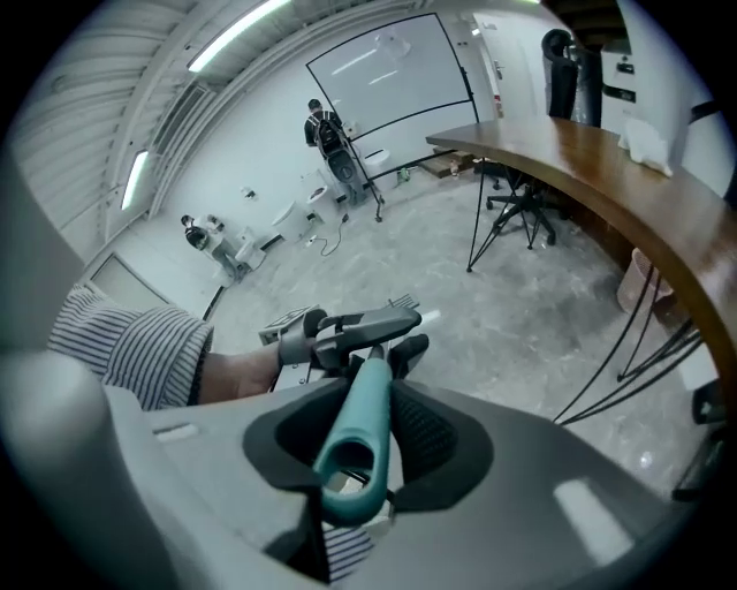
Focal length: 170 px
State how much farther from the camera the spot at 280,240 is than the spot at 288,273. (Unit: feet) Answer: 4.0
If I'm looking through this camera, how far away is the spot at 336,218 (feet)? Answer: 8.3
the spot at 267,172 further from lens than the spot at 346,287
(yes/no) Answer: Yes.
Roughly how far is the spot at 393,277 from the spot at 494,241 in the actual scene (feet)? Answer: 2.5
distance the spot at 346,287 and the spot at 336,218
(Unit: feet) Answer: 5.3
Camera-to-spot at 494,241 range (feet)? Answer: 3.3
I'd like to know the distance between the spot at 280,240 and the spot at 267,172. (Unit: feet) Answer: 4.5
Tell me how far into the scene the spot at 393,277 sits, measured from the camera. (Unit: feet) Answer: 4.1
